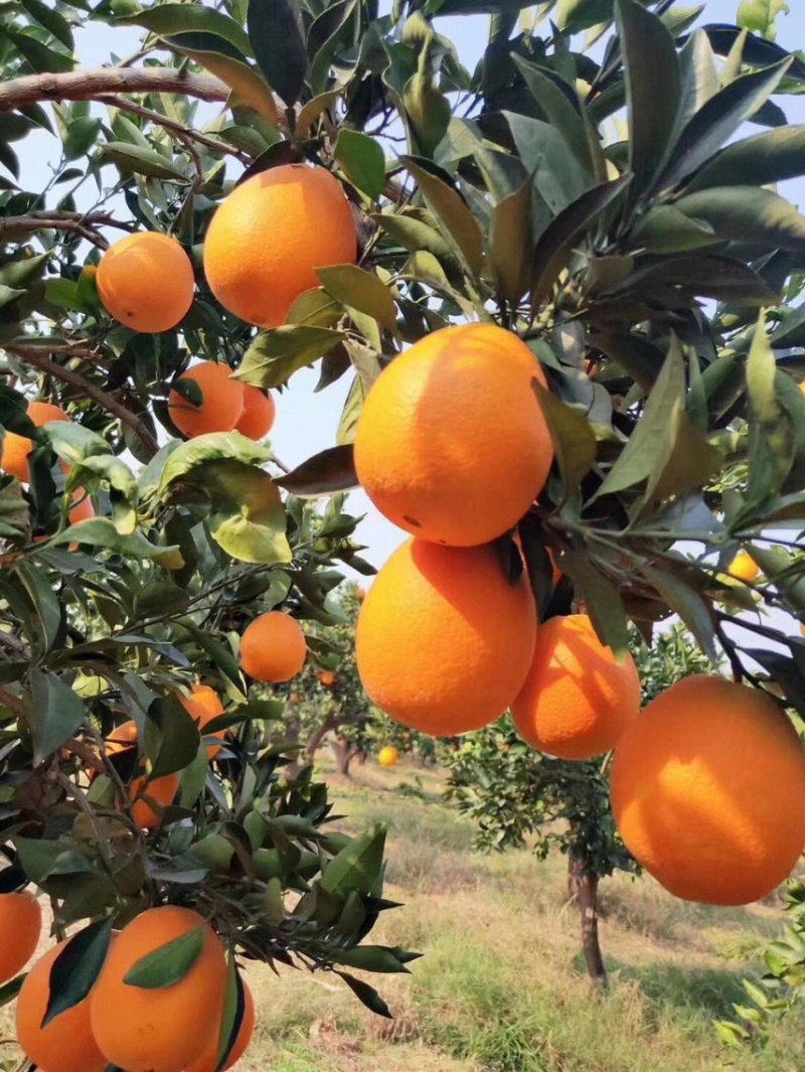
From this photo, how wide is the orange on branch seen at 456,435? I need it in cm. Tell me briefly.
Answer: The orange on branch seen at 456,435 measures 7.5 centimetres across.
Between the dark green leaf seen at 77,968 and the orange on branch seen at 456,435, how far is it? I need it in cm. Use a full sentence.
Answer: The 3D distance between the orange on branch seen at 456,435 and the dark green leaf seen at 77,968 comes to 39.4 centimetres.
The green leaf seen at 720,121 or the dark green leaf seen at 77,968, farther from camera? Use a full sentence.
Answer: Measured from the camera, the farther of the green leaf seen at 720,121 and the dark green leaf seen at 77,968 is the dark green leaf.
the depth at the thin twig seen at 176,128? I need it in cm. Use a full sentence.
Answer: The distance from the camera to the thin twig seen at 176,128 is 70.4 centimetres.
